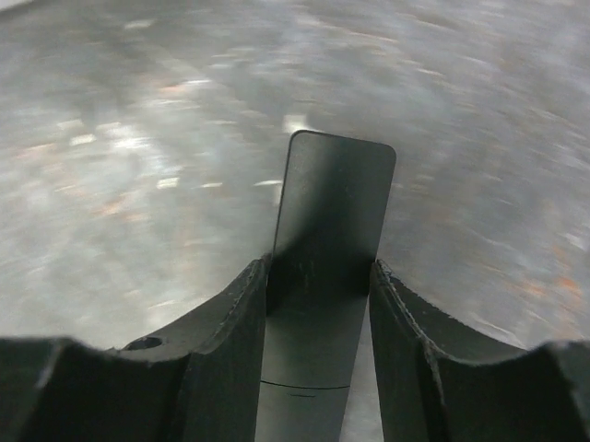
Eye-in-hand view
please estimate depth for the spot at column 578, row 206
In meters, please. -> 0.161 meters
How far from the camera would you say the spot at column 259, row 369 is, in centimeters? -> 11.5 centimeters
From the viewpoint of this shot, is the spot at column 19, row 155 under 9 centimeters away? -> No
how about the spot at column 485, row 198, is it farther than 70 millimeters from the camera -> Yes
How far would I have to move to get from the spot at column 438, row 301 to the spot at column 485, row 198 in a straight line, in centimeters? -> 4.7 centimeters
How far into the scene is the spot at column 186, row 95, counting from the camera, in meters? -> 0.142 meters
